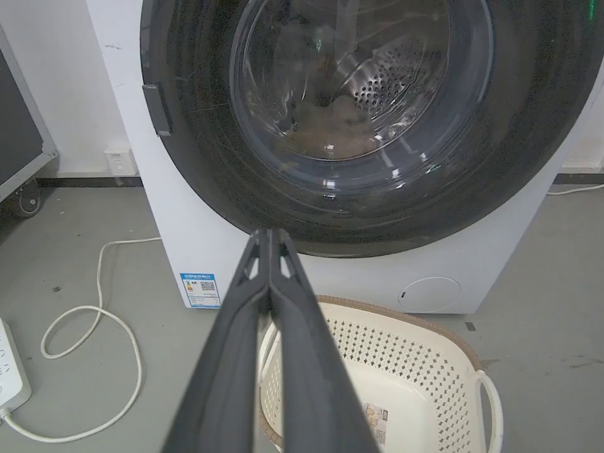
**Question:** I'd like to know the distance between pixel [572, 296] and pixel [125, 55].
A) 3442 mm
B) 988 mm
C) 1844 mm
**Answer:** B)

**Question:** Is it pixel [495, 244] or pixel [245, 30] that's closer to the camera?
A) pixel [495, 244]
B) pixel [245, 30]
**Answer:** B)

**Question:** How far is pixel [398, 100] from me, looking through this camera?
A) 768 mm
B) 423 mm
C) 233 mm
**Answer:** B)

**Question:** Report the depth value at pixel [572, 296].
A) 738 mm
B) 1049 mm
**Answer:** A)

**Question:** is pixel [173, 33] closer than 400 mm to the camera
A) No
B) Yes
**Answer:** B)

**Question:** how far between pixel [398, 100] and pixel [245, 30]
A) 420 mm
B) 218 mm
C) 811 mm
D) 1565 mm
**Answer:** B)

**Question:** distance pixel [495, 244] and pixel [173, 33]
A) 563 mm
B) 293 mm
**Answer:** A)

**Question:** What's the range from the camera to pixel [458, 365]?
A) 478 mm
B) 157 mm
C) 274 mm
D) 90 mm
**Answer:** A)

